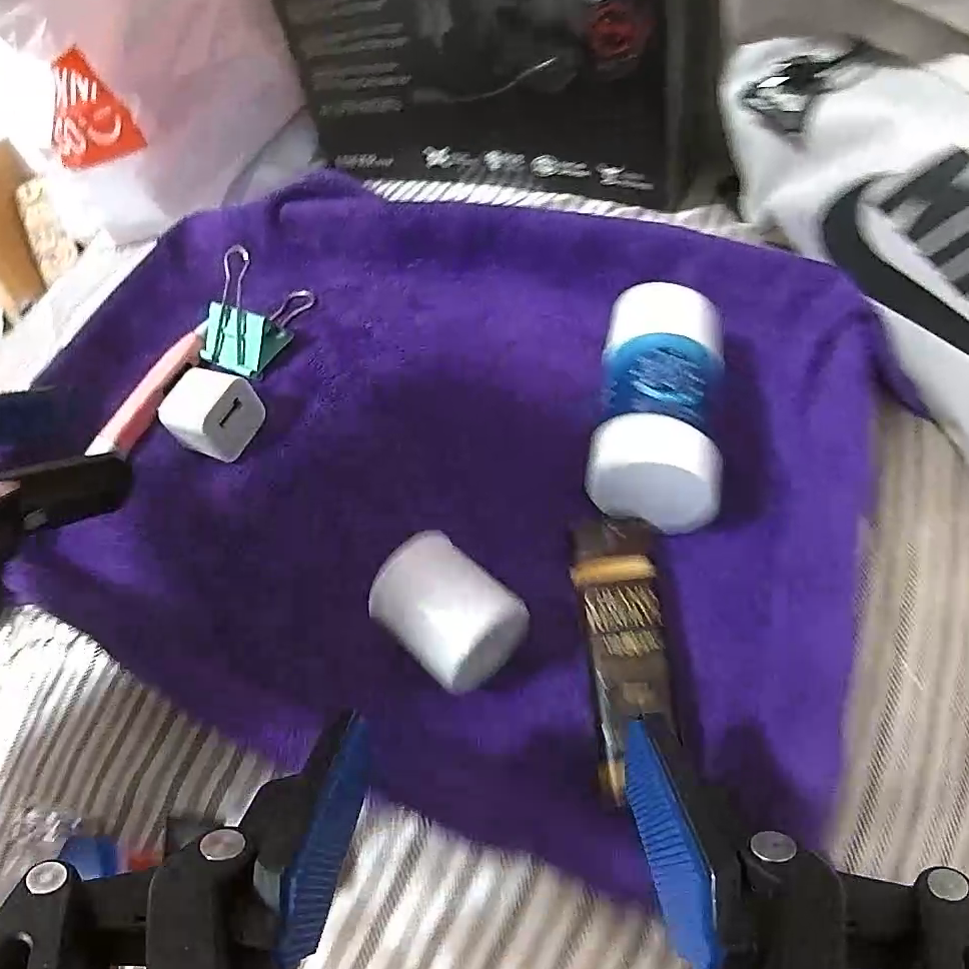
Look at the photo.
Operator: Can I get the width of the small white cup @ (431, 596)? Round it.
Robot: Maybe 3 cm.
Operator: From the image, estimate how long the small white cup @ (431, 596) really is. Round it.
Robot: Probably 4 cm.
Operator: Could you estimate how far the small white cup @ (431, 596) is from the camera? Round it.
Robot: 15 cm or so.
